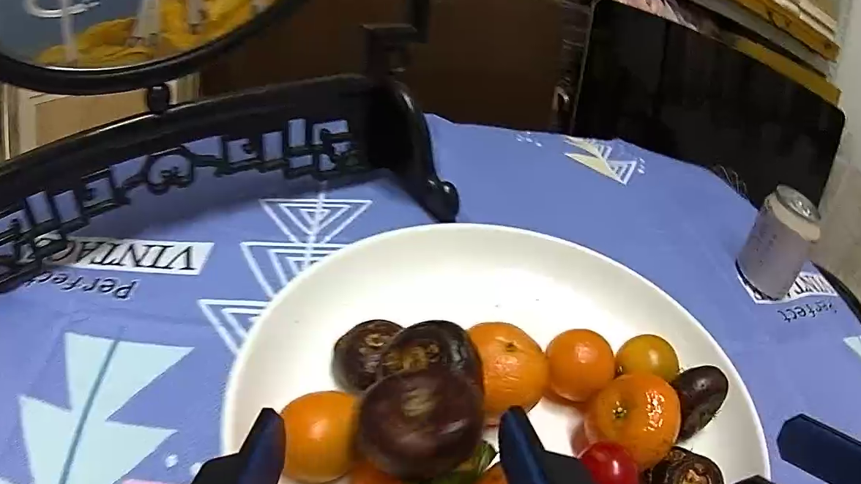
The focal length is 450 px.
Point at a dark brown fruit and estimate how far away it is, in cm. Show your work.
Pixel: (419, 427)
Edge pixels: (357, 436), (482, 412)
Apparent size = sqrt((482 - 357)^2 + (436 - 412)^2) = 127 px
Real size: about 3.9 cm
Depth = focal length * real size / apparent size = 450 * 3.9 / 127 = 13.8 cm
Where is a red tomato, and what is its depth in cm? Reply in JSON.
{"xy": [610, 463], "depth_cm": 14.8}
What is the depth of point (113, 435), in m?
0.180
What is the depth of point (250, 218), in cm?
31.8
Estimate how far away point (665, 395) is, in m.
0.166
